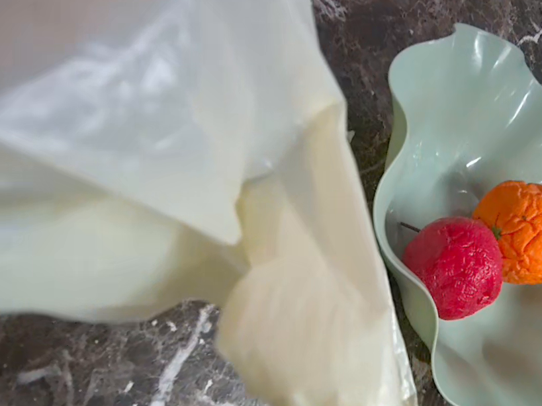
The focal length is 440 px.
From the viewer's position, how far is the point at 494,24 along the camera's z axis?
39.3 cm

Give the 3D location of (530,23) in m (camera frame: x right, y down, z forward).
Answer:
(0.268, -0.179, 0.433)

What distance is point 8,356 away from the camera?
0.173 metres

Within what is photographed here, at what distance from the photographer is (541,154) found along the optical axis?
0.976 ft

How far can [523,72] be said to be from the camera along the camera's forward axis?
0.281 m

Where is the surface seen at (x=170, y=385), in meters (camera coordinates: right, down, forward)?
(-0.038, 0.069, 0.190)

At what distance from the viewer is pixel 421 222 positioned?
27.5 centimetres

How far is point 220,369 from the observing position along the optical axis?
0.656 feet

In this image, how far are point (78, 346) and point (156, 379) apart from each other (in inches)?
1.15

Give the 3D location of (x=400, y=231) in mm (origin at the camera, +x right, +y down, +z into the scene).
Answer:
(78, 16, 263)

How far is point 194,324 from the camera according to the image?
0.201 meters

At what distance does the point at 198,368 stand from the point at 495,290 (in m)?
0.156

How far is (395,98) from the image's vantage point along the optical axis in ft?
0.663

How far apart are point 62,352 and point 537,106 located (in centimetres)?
30.4

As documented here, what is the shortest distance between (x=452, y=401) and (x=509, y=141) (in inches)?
7.84

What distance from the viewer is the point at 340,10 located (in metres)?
0.293

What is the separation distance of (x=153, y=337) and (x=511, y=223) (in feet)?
0.668
